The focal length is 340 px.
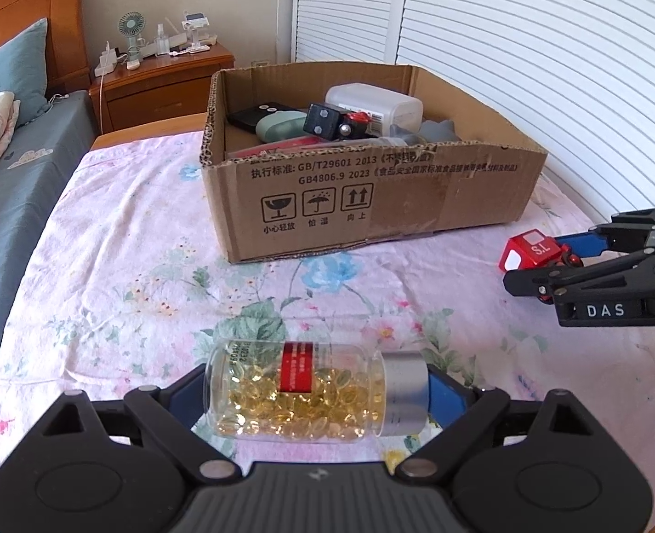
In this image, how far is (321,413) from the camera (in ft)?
0.387

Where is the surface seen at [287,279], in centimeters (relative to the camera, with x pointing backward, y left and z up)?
(-21.9, 2.5, -0.8)

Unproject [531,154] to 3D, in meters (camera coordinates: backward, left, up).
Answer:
(-0.216, -0.154, 0.086)

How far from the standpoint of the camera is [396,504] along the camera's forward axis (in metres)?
0.047

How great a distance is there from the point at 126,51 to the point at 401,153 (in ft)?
4.363

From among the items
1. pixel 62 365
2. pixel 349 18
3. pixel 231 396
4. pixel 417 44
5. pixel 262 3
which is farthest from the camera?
pixel 262 3

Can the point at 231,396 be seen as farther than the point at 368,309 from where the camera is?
No

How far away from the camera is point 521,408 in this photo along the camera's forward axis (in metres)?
0.081

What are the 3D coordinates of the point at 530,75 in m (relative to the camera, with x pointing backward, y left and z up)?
(-0.424, -0.333, 0.318)

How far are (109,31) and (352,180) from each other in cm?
136.1

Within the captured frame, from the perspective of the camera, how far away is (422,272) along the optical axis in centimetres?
23.1

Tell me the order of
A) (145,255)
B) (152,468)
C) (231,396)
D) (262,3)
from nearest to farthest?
(152,468) < (231,396) < (145,255) < (262,3)

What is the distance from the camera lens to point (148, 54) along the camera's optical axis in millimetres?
956

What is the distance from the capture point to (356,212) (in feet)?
0.713

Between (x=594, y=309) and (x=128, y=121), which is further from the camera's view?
(x=128, y=121)

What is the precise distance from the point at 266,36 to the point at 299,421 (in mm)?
1578

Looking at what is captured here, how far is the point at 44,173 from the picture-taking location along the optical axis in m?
0.495

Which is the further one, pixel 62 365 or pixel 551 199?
pixel 551 199

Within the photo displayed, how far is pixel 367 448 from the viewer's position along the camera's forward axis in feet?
0.490

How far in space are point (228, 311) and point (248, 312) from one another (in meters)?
0.013

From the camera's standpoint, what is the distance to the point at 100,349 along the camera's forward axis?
0.565 feet

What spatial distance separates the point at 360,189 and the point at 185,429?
16.8 centimetres
